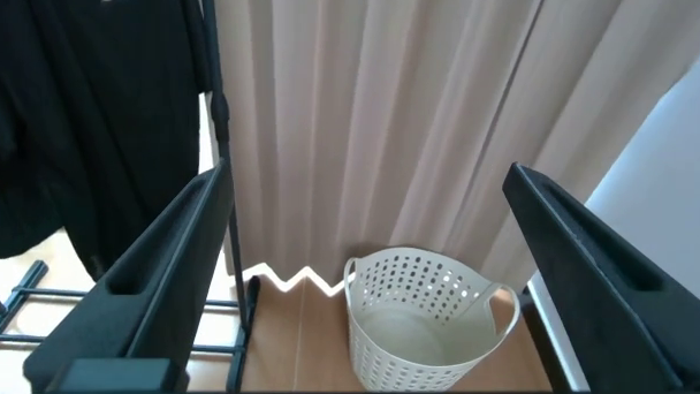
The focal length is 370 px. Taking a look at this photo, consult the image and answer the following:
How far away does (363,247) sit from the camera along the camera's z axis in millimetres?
1276

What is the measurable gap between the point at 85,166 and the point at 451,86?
2.422ft

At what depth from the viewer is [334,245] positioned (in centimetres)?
121.9

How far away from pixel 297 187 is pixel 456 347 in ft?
2.311

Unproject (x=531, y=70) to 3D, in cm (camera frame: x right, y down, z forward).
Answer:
(40.2, -27.9, 81.7)

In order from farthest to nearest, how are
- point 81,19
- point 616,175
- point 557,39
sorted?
point 616,175
point 557,39
point 81,19

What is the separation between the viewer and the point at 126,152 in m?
0.677

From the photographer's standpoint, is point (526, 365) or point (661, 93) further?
point (526, 365)

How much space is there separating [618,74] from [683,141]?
20.4 cm

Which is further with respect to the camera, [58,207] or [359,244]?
[359,244]

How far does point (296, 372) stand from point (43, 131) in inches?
36.81

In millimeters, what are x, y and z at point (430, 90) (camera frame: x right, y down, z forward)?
(186, -246, 856)

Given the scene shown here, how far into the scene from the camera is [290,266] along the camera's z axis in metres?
1.336

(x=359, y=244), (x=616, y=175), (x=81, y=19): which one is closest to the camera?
(x=81, y=19)

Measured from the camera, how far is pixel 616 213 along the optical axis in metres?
0.990

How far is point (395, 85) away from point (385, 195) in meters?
0.342

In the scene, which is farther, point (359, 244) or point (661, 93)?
point (359, 244)

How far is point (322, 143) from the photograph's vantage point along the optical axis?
0.998 m

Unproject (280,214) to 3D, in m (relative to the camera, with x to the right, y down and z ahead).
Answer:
(-0.215, 0.057, 1.150)

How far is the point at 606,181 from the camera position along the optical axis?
103.8cm

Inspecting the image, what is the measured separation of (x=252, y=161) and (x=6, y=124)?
60.2cm

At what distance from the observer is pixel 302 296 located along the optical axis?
1352 millimetres

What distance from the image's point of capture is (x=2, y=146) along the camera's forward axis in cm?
49.9
